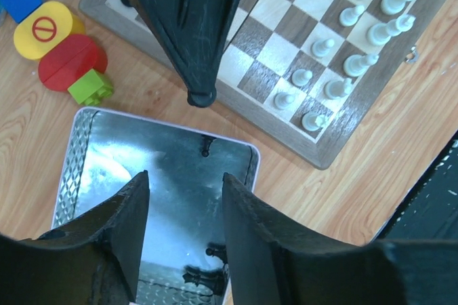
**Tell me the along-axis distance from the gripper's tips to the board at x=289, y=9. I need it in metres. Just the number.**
0.188

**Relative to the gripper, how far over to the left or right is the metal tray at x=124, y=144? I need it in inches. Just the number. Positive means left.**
2.6

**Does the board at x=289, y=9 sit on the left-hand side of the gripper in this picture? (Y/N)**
N

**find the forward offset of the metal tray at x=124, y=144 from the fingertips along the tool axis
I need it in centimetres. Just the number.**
11.4

